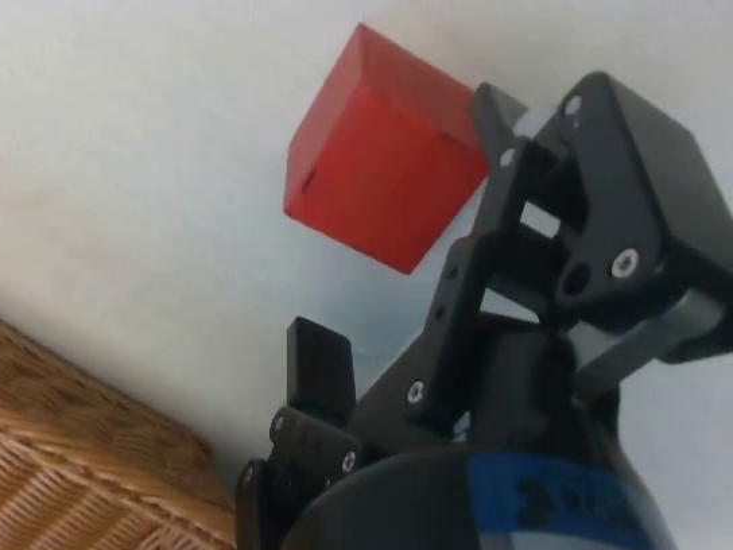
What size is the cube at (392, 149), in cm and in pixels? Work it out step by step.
Actual span: about 6.7 cm
Endpoints: (339, 241), (439, 71)
Span in pixels = sqrt((439 - 339)^2 + (241 - 71)^2) = 197 px
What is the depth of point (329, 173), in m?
0.251
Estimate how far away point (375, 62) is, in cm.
25.0
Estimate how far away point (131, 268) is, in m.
0.334
